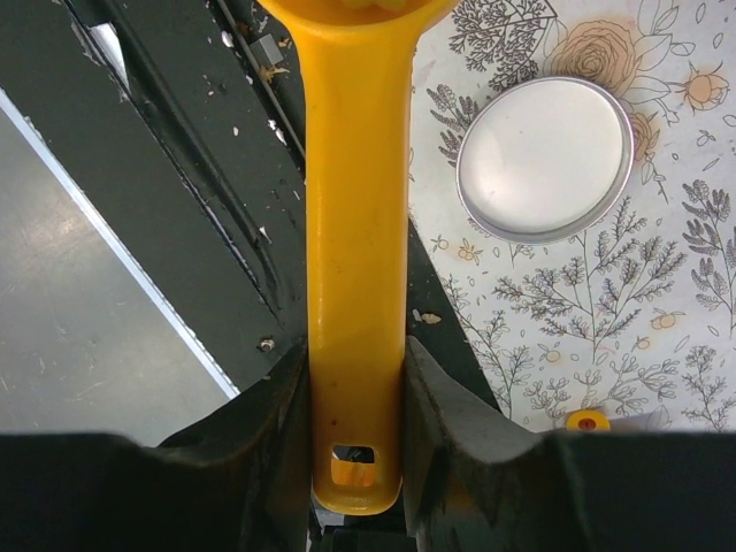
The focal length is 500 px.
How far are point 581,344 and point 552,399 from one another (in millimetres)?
48

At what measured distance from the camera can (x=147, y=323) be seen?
1.058 ft

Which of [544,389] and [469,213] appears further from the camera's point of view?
[544,389]

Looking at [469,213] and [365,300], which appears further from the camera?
[469,213]

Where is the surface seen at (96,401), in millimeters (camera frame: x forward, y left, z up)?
(362, 202, -93)

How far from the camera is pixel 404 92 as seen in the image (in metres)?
0.102

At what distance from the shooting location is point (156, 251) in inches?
11.55

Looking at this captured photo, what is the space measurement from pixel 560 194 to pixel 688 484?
0.253 metres

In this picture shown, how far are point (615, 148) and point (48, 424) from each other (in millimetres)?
433

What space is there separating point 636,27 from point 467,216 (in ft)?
0.379

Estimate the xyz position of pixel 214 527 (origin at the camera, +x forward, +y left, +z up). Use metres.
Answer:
(0.052, 0.016, -0.027)

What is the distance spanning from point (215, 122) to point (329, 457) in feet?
0.656

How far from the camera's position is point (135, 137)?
26.0cm

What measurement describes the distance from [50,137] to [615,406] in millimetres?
384

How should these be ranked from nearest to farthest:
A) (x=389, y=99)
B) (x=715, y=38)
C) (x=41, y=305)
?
(x=389, y=99), (x=715, y=38), (x=41, y=305)

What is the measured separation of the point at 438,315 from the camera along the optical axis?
323 millimetres

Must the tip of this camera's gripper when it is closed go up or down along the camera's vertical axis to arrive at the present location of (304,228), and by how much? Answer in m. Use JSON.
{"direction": "up", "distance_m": 0.047}

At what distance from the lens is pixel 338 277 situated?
108mm

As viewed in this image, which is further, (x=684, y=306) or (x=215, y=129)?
(x=684, y=306)

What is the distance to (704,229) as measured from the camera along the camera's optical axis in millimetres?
272

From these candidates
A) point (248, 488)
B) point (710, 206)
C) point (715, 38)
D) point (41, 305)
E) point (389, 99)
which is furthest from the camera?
point (41, 305)

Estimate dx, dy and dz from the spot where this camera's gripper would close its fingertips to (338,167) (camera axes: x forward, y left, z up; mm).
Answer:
(-46, 3, 43)

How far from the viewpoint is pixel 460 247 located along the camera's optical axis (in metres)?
0.285

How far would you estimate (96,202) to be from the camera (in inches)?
11.02

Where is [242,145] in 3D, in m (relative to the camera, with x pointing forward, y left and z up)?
(0.262, 0.067, 0.069)

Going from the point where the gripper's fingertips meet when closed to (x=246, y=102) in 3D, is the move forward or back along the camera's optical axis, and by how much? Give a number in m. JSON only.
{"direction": "forward", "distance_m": 0.102}

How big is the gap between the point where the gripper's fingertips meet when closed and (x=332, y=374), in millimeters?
37
